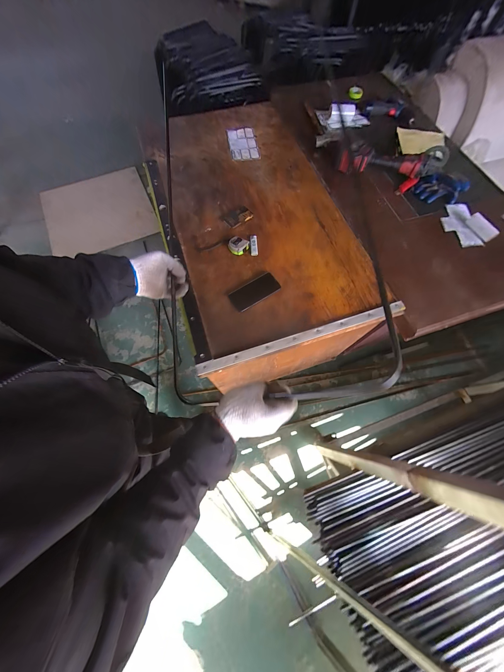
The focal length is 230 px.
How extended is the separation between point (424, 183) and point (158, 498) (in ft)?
4.25

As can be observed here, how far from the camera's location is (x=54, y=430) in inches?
7.62

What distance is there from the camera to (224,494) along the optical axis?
1.16 meters

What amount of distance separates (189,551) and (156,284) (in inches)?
50.16

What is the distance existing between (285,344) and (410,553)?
674 mm

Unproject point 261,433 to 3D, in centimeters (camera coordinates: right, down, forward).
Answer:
(1.7, 17.2, 40.7)

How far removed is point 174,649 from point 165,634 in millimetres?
62

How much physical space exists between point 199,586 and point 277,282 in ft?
4.50

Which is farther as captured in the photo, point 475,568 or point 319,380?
point 319,380

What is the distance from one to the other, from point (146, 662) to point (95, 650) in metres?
1.33

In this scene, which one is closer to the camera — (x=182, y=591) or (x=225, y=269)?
(x=225, y=269)

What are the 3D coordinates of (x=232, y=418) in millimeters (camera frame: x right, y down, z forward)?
(-33, 137, 384)

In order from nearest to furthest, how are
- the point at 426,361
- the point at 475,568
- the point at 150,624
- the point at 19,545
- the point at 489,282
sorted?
the point at 19,545
the point at 475,568
the point at 489,282
the point at 150,624
the point at 426,361

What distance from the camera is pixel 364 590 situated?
60.6 cm

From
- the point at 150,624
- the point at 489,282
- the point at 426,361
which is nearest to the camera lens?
the point at 489,282

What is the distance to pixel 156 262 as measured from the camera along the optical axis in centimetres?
50.1

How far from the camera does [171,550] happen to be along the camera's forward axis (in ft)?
0.94

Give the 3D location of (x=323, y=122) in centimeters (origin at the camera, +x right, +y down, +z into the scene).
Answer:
(33.7, -100.9, 109.0)

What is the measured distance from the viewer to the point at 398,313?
2.357 ft

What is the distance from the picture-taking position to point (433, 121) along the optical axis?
1071 millimetres

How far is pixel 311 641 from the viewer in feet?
3.21

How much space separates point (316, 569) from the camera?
0.70 meters

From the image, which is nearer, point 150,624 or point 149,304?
point 150,624
